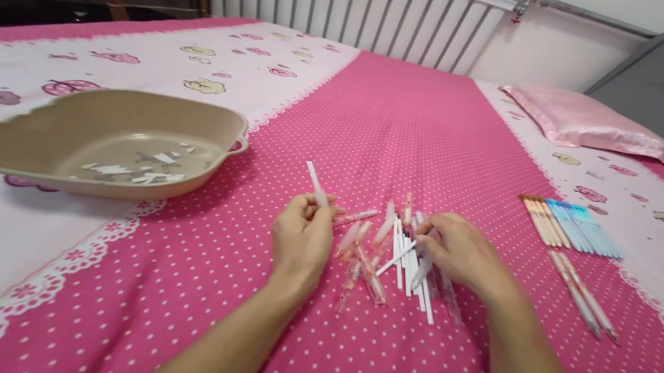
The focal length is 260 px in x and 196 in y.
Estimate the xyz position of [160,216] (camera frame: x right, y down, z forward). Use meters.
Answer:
(-0.185, 0.041, 0.347)

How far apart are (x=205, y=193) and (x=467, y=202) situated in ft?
1.31

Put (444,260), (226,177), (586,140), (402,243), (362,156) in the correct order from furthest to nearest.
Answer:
(586,140)
(362,156)
(226,177)
(402,243)
(444,260)

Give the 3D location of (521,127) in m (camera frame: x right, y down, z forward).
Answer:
(0.697, -0.282, 0.825)

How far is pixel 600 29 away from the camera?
99.2 centimetres

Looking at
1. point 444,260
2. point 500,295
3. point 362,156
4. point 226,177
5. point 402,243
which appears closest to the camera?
point 500,295

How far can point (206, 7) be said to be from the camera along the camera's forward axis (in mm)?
1504

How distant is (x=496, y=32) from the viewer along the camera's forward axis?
1.16 metres

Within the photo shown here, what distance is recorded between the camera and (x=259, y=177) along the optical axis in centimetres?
41.2

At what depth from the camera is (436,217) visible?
0.32 m

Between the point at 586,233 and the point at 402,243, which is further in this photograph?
the point at 586,233

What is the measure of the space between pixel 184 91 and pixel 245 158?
0.966ft

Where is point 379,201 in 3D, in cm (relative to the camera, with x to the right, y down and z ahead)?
(7.7, 3.1, 41.2)

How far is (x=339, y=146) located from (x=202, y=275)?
1.104 feet

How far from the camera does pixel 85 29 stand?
0.74 meters

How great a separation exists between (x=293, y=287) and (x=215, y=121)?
368mm

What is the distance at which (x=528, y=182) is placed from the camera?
1.732 feet

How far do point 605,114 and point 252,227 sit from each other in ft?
4.21

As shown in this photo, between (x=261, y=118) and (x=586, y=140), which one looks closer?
(x=261, y=118)

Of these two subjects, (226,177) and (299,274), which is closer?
(299,274)

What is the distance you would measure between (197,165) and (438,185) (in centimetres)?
38.7

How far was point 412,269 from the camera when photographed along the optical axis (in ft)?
1.07

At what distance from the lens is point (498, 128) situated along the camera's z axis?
2.534 feet
